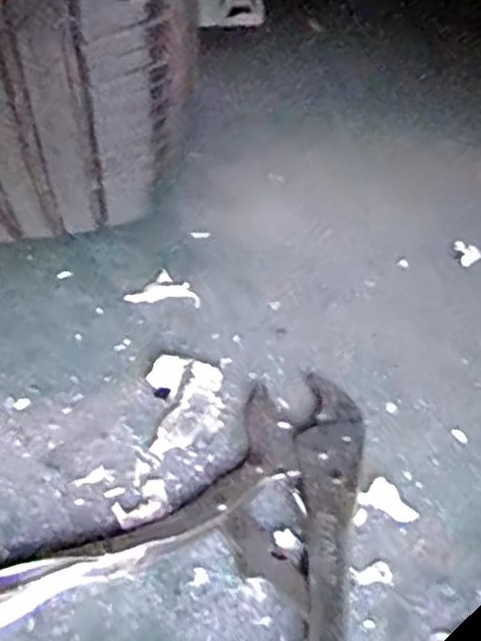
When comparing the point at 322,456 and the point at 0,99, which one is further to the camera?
the point at 322,456

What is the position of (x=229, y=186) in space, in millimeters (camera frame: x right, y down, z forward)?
(-10, -121, 678)

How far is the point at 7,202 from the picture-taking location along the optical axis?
0.421m

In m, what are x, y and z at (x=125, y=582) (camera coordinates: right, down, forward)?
(-0.055, 0.125, 0.359)

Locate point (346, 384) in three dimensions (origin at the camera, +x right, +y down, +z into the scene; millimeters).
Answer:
(63, 38, 456)

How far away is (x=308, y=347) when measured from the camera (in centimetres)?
48.6

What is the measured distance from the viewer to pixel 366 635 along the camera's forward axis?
33.4 centimetres

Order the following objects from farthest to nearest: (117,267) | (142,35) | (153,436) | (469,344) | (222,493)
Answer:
1. (117,267)
2. (469,344)
3. (153,436)
4. (222,493)
5. (142,35)

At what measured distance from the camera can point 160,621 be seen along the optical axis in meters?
0.345

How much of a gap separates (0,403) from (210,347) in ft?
0.448

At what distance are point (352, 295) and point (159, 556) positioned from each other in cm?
24.3

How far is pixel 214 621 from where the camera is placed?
34.3 centimetres

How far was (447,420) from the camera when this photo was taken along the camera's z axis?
17.05 inches

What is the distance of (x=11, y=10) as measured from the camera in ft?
0.989

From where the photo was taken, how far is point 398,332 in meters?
0.498

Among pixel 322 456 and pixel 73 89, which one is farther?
pixel 322 456

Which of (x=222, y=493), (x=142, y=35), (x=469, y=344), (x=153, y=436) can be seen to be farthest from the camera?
(x=469, y=344)

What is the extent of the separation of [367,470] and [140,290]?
221mm

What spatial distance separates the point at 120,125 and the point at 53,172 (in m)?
0.049

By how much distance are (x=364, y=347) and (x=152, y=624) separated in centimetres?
22.3

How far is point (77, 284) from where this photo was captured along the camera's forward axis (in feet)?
1.822

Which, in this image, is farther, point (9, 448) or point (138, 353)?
point (138, 353)

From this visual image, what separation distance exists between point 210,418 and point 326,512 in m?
0.098
